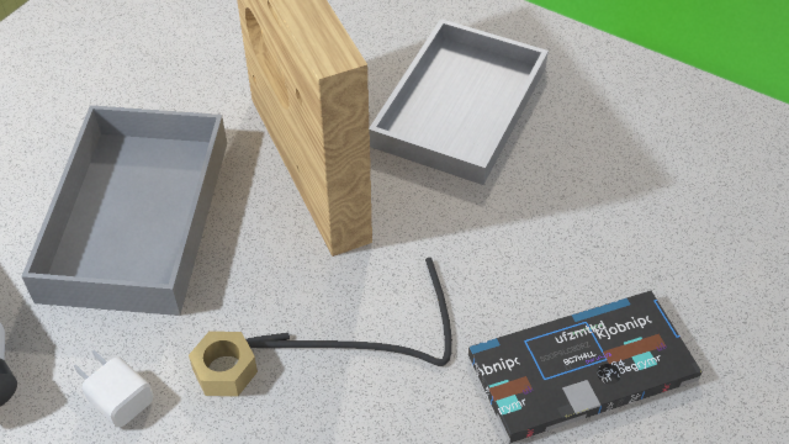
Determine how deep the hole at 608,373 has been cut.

0.5 centimeters

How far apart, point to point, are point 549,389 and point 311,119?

19.8 centimeters

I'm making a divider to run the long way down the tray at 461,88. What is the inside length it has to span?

11.5 centimeters

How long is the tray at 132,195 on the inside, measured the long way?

13.4 centimeters

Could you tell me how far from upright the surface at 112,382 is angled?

90 deg

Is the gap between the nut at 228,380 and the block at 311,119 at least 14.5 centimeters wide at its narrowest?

no

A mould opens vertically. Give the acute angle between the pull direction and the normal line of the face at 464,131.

0 deg

